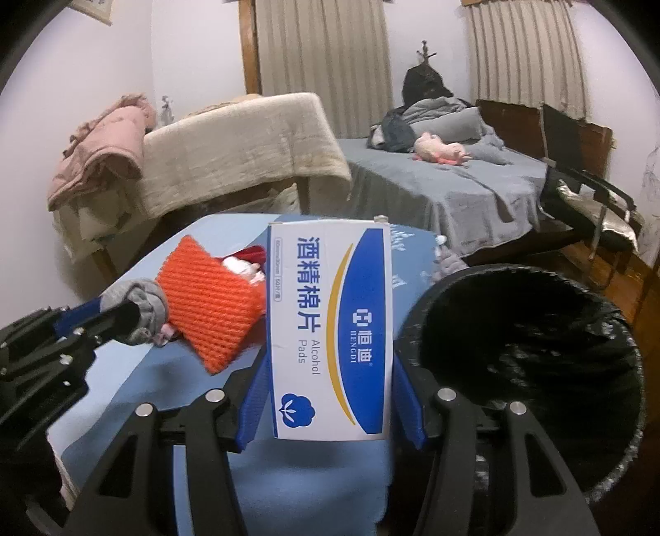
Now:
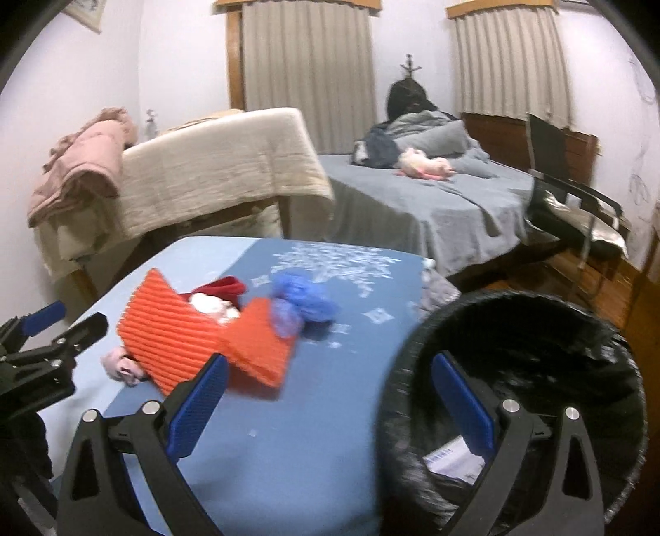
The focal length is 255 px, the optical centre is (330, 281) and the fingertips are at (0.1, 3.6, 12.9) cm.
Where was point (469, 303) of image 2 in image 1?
[474, 274]
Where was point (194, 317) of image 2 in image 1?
[227, 276]
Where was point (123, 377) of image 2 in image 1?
[153, 338]
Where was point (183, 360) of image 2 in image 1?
[216, 314]
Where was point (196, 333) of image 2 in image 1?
[229, 290]
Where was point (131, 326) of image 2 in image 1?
[164, 287]
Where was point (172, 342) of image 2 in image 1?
[205, 299]
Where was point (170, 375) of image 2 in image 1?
[202, 330]
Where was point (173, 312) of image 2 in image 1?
[207, 272]
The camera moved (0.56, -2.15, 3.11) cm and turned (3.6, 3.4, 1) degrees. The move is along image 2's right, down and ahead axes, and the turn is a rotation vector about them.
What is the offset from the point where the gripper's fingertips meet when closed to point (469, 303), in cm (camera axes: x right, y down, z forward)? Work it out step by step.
Match in image 1: (474, 274)
Lens distortion: too large to triangulate
Depth ≈ 27.6 cm
Right of the camera ≈ 17.0 cm
Down from the camera ≈ 2.8 cm
From the fingertips = (right, down, depth) - fingertips = (17.0, 2.8, 27.6) - (0.1, 3.6, 12.9) = (16.9, -0.8, 14.7) cm
Between the fingers? no
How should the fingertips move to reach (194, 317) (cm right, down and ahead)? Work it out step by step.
Match in image 1: (227, 276)
Lens distortion: too large to triangulate
Depth ≈ 21.0 cm
Right of the camera ≈ -12.6 cm
Down from the camera ≈ 3.4 cm
From the fingertips = (right, down, depth) - fingertips = (-12.6, 3.4, 21.0) - (0.1, 3.6, 12.9) = (-12.7, -0.2, 8.1) cm
Between the fingers? no
